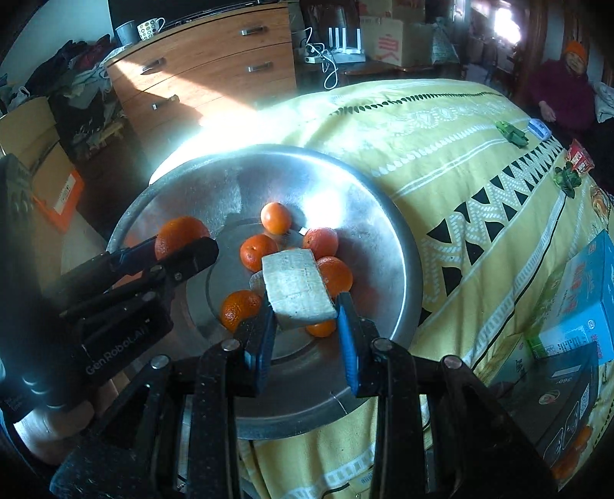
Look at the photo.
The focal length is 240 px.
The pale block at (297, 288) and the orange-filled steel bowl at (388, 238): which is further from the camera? orange-filled steel bowl
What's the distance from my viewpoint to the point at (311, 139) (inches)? 14
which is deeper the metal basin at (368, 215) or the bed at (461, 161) bed
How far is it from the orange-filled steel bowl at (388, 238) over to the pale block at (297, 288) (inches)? 5
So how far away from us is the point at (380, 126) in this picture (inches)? 16
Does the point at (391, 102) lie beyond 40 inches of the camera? no
